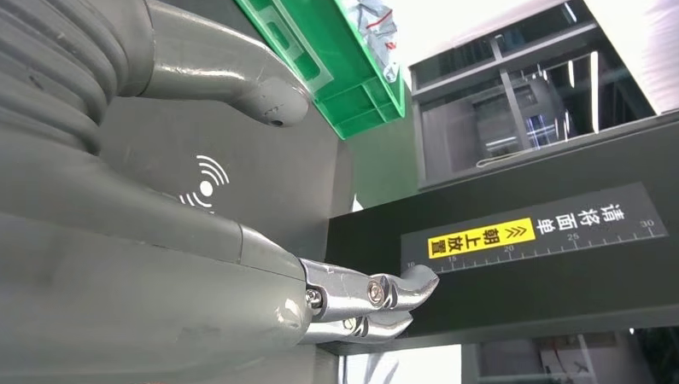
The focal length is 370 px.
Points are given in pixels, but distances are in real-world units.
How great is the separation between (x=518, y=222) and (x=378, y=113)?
24.0 centimetres

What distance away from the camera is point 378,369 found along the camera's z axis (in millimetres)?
326

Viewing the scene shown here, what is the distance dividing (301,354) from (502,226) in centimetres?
18.8

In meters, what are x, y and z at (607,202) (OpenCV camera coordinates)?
(0.188, 0.008, 0.252)

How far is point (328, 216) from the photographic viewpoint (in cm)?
38.8

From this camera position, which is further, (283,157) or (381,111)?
(381,111)

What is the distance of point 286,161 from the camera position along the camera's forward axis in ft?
1.149

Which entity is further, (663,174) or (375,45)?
(375,45)

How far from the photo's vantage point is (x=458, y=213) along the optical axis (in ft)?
1.022

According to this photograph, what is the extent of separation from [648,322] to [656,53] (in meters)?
2.775

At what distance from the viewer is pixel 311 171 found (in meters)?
0.384

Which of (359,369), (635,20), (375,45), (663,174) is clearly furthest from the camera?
(635,20)

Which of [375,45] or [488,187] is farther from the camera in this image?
[375,45]

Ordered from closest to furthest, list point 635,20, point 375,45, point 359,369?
point 359,369
point 375,45
point 635,20

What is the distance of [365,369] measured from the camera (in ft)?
1.082

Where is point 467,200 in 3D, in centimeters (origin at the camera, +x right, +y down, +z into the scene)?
(11.0, 0.7, 31.4)

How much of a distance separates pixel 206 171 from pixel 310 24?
234 millimetres

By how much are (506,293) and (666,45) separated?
283.2cm

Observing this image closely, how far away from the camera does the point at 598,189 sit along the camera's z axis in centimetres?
26.0

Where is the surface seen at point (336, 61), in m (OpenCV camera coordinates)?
(-0.003, -0.153, 0.430)

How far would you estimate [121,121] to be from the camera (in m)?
0.214

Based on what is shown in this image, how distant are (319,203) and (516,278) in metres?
0.198

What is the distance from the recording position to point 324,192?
15.57 inches
